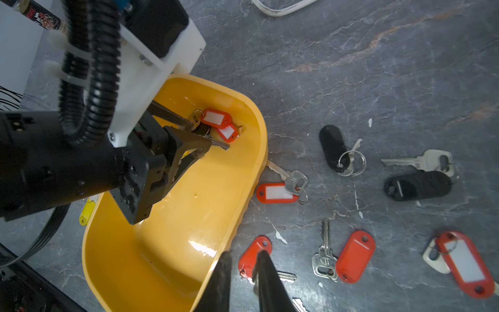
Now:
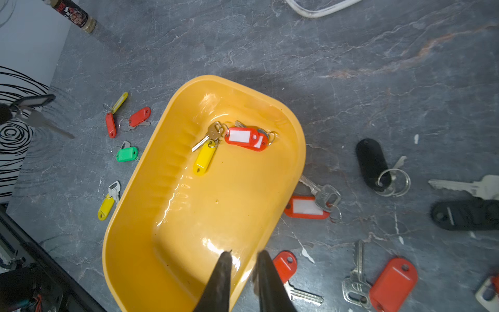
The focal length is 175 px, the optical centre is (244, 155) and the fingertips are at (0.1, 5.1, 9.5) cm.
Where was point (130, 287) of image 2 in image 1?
[111, 285]
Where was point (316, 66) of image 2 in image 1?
[282, 61]
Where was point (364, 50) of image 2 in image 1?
[323, 44]
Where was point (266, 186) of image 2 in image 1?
[238, 177]
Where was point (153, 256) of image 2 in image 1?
[137, 254]
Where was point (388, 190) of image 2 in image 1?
[348, 170]
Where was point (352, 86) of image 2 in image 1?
[314, 79]
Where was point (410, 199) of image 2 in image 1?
[366, 177]
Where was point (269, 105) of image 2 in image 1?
[234, 98]
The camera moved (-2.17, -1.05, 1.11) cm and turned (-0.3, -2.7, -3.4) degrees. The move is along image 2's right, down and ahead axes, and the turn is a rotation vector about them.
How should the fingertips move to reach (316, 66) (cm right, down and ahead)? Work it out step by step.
In image 1: (282, 61)
Lens distortion: small
Without the rotation = (282, 61) rotated by (0.3, 2.7, 3.4) degrees = (296, 61)
Disparity in x = 296 - 316 = -20 px
Pixels from centre = 296 - 244 = 52 px
Depth = (focal length · move right - pixels from centre · move ahead) / disparity = (175 · (-2.17) - 52 · 1.11) / (-20) = (-379.75 - 57.72) / (-20) = -437.47 / (-20) = 21.9 cm
Right of the camera ≈ 9.1 cm
Down from the camera ≈ -10.3 cm
Offset = (right, down, depth) - fingertips = (9.1, -10.3, 21.9) - (0.1, 5.1, 9.5) = (9.0, -15.4, 12.4) cm
Would the fingertips close on that exact spot? no
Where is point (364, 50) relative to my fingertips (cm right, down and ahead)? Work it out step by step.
In image 1: (323, 44)
Lens distortion: small
Without the rotation = (323, 44) rotated by (0.3, 2.7, 3.4) degrees = (340, 45)
Disparity in x = 340 - 364 = -24 px
Pixels from centre = 340 - 244 = 96 px
Depth = (focal length · move right - pixels from centre · move ahead) / disparity = (175 · (-2.17) - 96 · 1.11) / (-24) = (-379.75 - 106.56) / (-24) = -486.31 / (-24) = 20.3 cm
Right of the camera ≈ 14.1 cm
Down from the camera ≈ -11.4 cm
Offset = (right, down, depth) - fingertips = (14.1, -11.4, 20.3) - (0.1, 5.1, 9.5) = (14.0, -16.5, 10.8) cm
Would the fingertips close on that exact spot? no
